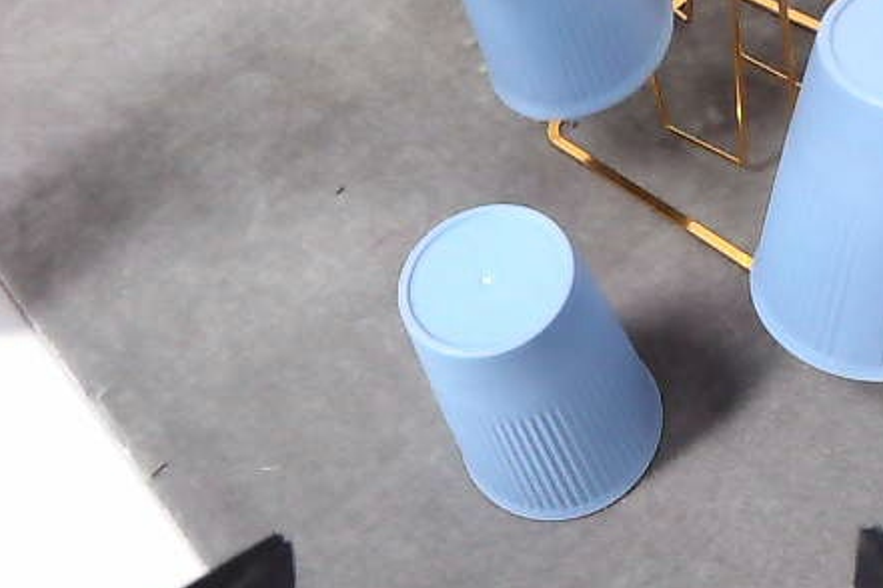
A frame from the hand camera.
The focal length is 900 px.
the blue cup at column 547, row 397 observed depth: 28.2cm
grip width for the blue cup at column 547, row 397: 6.3cm
